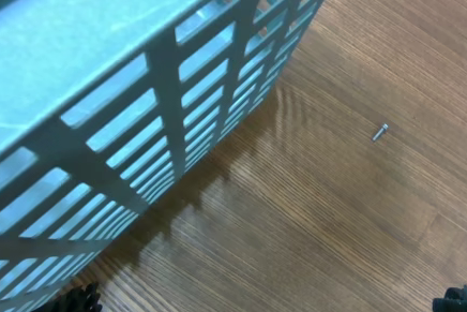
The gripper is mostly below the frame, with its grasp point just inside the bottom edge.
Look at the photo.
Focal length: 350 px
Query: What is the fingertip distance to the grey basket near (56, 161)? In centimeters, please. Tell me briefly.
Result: The gap is 7.1 centimeters.
